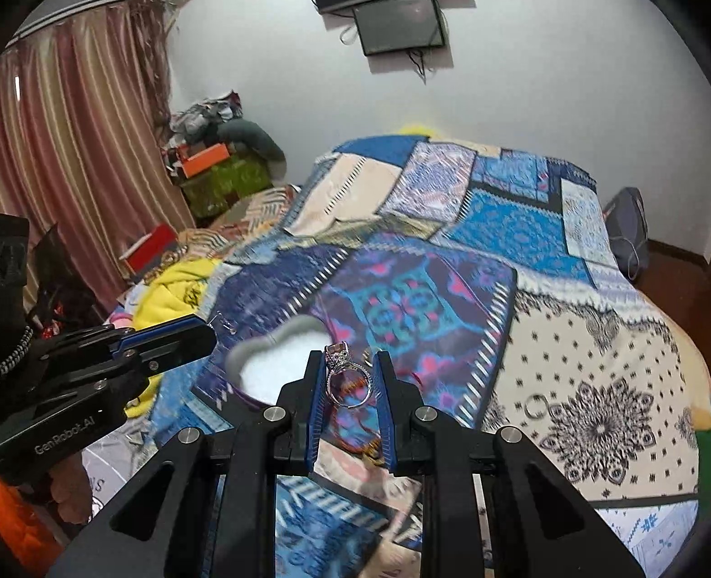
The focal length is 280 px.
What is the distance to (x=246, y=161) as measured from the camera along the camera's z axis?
152.4 centimetres

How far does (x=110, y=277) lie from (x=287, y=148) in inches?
55.06

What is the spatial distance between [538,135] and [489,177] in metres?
0.855

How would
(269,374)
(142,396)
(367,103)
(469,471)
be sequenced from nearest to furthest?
(469,471), (269,374), (142,396), (367,103)

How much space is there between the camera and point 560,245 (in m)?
0.418

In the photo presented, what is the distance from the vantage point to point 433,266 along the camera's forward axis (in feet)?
1.002

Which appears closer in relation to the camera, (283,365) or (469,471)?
(469,471)

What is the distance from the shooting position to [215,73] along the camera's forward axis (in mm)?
1321

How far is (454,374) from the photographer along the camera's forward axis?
22.3 cm

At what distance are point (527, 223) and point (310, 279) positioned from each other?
44.2 cm

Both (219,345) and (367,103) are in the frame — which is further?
(367,103)

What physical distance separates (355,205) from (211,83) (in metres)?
1.793

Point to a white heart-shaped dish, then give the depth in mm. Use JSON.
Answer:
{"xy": [281, 354], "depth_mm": 240}

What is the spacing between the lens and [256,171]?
1616mm

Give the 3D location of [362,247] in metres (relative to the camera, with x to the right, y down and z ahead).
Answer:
(0.010, -0.054, 0.366)

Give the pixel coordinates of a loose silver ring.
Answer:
[535, 407]

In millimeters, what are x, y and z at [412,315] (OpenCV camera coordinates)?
(55, 25, 265)

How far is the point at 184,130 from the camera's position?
4.374ft

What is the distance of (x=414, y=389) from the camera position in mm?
93
